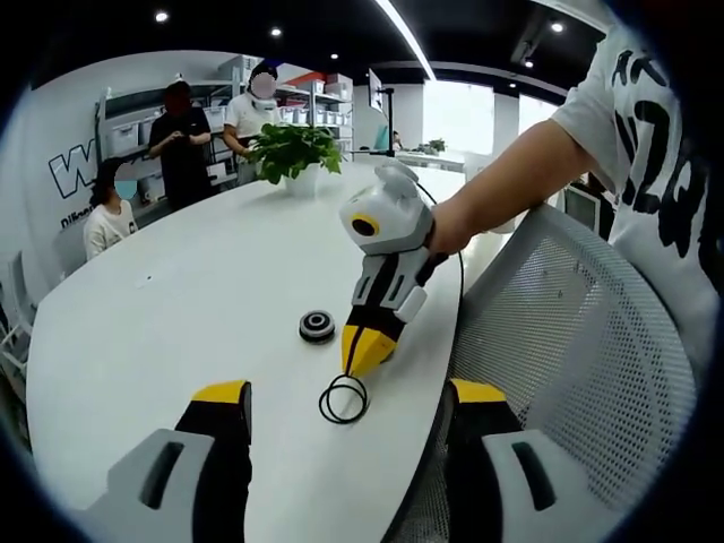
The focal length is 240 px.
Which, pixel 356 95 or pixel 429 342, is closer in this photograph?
pixel 429 342

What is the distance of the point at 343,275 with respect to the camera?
0.399m

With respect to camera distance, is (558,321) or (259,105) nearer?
(558,321)

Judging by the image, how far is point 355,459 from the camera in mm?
160

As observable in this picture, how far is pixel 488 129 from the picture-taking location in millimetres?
3964

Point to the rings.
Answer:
(318, 326)

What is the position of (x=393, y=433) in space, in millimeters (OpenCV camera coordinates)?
(30, 141, 181)

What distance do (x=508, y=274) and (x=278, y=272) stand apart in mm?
366

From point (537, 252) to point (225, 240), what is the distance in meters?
0.644

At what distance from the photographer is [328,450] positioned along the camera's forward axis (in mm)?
167

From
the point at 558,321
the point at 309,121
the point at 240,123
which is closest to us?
the point at 558,321

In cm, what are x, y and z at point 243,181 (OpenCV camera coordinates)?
(-82.8, -68.0, 147.2)

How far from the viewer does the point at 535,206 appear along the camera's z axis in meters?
0.241

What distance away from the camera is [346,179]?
1.146m

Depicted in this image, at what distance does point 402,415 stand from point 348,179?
3.745 feet

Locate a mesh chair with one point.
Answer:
(566, 341)

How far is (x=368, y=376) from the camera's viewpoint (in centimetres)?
23.6

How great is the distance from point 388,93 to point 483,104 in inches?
152.57

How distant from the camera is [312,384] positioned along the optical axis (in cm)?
22.7
